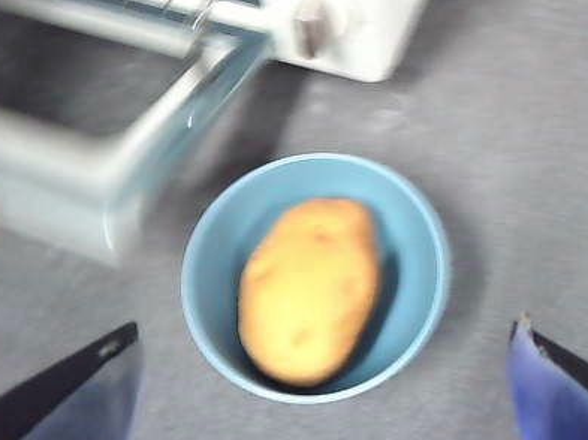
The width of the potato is 0.061 m.
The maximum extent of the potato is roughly 0.091 m.
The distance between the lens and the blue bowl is 0.343 m.
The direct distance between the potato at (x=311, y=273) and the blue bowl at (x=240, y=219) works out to 0.058 m.
